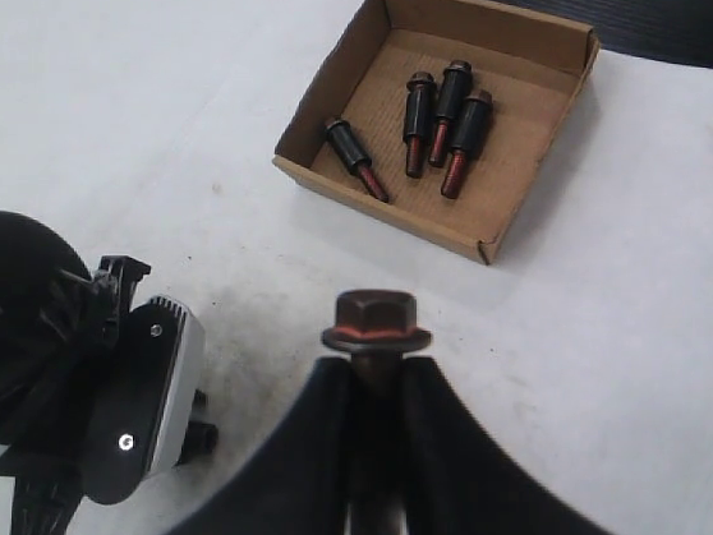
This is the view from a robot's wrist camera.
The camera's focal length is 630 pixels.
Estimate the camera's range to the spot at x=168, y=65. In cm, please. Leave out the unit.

52.1

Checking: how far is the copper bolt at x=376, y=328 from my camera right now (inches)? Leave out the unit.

4.3

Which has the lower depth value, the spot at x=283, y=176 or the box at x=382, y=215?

box at x=382, y=215

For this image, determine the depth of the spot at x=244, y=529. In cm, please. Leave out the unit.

6.7

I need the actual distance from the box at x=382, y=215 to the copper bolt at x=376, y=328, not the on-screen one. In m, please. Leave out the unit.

0.280

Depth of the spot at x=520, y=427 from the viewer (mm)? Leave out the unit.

347

